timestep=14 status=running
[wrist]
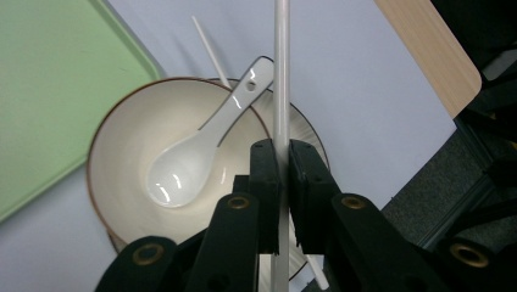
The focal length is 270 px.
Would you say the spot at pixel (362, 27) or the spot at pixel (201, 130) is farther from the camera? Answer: The spot at pixel (362, 27) is further.
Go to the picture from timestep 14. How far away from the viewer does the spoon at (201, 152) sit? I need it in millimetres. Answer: That's 194 mm.
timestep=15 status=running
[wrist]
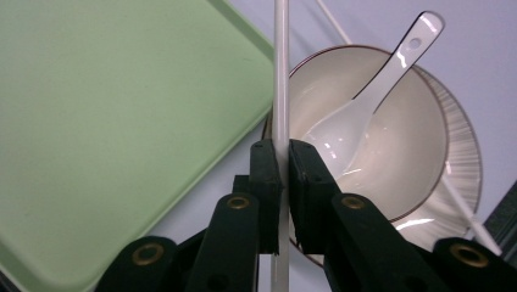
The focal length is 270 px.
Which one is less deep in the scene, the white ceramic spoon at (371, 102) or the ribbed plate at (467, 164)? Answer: The white ceramic spoon is closer.
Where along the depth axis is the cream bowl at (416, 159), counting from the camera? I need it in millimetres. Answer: 181 mm.
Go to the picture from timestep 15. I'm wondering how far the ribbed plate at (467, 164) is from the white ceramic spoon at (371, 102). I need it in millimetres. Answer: It comes to 116 mm.
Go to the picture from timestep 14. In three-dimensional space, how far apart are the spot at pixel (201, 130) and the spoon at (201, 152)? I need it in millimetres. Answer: My estimate is 18 mm.
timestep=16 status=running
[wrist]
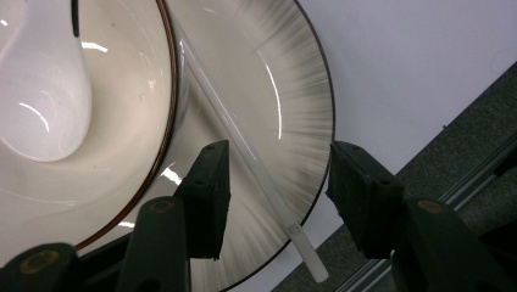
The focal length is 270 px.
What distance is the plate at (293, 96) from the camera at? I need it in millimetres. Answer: Somewhere near 138 mm.
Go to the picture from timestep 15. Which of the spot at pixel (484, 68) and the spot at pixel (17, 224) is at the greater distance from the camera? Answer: Looks like the spot at pixel (484, 68).
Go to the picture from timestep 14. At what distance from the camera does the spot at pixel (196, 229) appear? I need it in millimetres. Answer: About 208 mm.
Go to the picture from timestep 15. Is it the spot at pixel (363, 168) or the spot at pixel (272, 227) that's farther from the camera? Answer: Looks like the spot at pixel (363, 168).
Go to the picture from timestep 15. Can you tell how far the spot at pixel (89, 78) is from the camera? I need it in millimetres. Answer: Close to 221 mm.
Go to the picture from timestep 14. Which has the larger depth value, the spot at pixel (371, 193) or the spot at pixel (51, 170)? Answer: The spot at pixel (371, 193) is deeper.
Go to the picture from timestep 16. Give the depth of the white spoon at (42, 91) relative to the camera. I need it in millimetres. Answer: About 109 mm.
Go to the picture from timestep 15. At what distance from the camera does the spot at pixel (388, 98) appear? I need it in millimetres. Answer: Maybe 192 mm.
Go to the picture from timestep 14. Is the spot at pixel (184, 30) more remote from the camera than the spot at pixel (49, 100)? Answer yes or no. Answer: yes
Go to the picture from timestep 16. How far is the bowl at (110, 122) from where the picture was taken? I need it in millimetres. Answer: Estimated at 128 mm.
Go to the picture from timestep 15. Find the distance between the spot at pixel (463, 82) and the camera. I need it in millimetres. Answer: It's roughly 258 mm from the lens.
